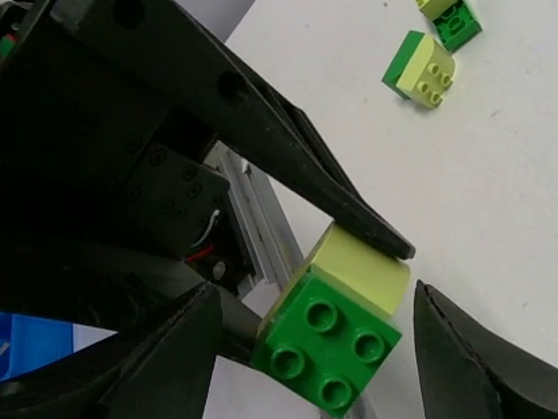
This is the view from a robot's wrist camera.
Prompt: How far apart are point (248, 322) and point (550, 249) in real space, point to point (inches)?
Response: 8.6

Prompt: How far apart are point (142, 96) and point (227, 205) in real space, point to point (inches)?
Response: 17.2

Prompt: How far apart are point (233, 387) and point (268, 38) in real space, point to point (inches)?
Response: 16.6

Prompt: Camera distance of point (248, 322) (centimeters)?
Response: 18.4

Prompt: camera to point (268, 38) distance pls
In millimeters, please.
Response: 676

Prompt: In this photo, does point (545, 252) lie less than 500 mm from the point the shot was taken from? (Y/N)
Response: Y

